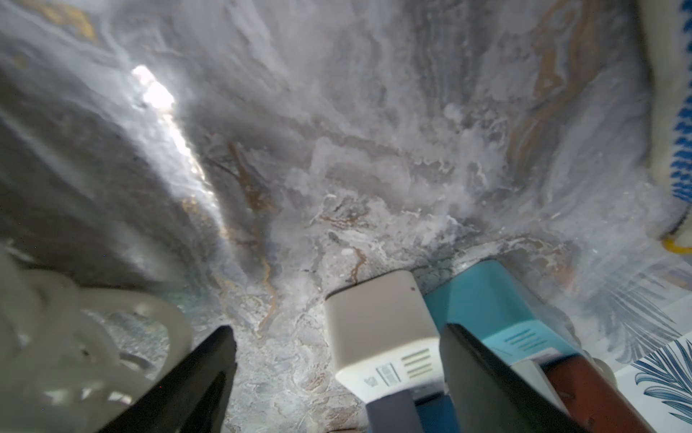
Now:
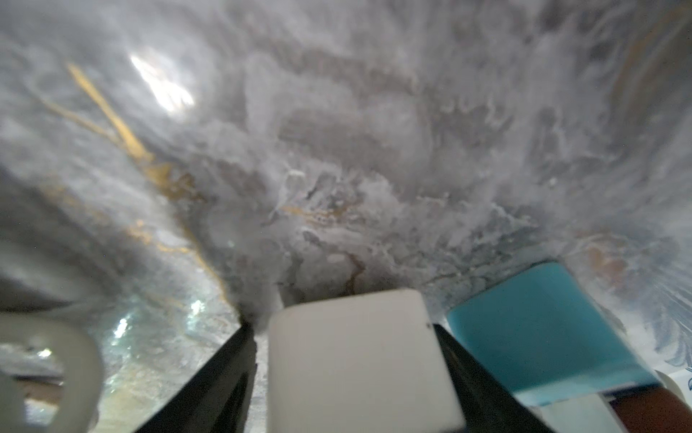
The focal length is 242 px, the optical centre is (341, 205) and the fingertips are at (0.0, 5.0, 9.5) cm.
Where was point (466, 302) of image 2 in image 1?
[436, 289]
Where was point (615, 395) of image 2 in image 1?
[546, 364]
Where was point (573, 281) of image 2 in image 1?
[507, 271]
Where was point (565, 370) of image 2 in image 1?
[495, 330]
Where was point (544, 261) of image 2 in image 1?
[488, 258]
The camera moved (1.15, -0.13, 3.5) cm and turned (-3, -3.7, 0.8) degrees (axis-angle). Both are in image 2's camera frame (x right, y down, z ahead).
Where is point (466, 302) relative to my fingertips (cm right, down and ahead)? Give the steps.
Match in image 1: (436, 289)
Lens distortion: small
With the camera's turn undone = (436, 289) rotated by (3, 3.7, -0.8) degrees = (454, 276)
Disparity in y = 276 - 302 = -26 px
Pixels from centre = 276 - 205 = 71 px
Depth = (focal length * move down - pixels from centre * move ahead) / disparity = (242 * (-0.13) - 71 * 3.5) / (-26) = (-31.46 - 248.5) / (-26) = -279.96 / (-26) = 10.8 cm
Right of the camera ≈ 5.6 cm
Down from the camera ≈ 4.1 cm
Offset = (right, down, depth) - fingertips = (5.6, 4.1, 10.8) - (0.0, 5.0, 9.5) = (5.6, -0.9, 1.3) cm
Between the fingers? no
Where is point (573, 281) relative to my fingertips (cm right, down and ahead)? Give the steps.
Match in image 1: (507, 271)
Lens distortion: small
With the camera's turn undone = (507, 271) rotated by (3, 3.7, -0.8) degrees = (530, 258)
Disparity in x = 530 - 573 = -43 px
Pixels from centre = 530 - 341 = 189 px
Depth = (focal length * move right - pixels from centre * move ahead) / disparity = (242 * 1.15 - 189 * 3.5) / (-43) = (278.3 - 661.5) / (-43) = -383.2 / (-43) = 8.9 cm
Right of the camera = (x - centre x) * depth / focal length = (573 - 341) * 8.9 / 242 = 8.5 cm
Down from the camera = (y - centre y) * depth / focal length = (281 - 205) * 8.9 / 242 = 2.8 cm
Offset = (right, down, depth) - fingertips = (8.5, 2.8, 8.9) - (0.0, 5.0, 9.5) = (8.5, -2.2, -0.6) cm
Between the fingers? no
